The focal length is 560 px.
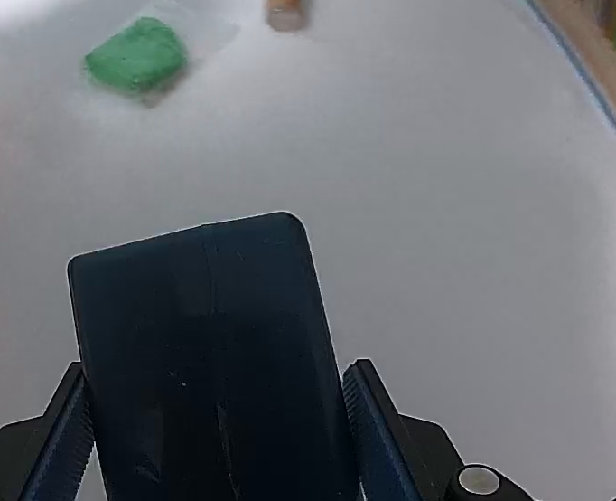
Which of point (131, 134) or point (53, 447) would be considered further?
point (131, 134)

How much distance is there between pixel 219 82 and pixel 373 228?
0.107m

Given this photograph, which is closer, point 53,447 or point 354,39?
point 53,447

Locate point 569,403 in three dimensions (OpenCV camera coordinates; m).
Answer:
(0.104, 0.059, 0.195)

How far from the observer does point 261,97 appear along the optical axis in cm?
25.9

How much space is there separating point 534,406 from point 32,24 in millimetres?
329

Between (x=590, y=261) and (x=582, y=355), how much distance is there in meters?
0.045

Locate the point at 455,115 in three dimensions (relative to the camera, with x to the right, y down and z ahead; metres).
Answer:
(0.074, -0.065, 0.261)

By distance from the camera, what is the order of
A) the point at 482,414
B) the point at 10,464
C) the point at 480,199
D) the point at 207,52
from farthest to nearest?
the point at 207,52
the point at 480,199
the point at 482,414
the point at 10,464

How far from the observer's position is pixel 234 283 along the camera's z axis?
0.109 metres

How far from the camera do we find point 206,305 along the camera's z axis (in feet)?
0.352

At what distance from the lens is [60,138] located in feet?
0.785

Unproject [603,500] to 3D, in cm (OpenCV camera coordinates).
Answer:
(11.8, 9.5, 17.7)

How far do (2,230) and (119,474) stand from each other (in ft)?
0.524

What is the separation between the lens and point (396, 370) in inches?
7.81

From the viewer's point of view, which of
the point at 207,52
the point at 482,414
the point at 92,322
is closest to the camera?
the point at 92,322

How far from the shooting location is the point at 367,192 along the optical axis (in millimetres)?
235

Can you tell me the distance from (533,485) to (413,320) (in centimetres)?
7.9

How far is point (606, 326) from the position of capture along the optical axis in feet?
0.694

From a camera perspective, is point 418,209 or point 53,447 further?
point 418,209

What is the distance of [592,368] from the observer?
0.664ft

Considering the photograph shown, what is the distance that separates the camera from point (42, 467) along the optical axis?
7.5cm

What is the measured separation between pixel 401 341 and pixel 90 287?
0.128 meters
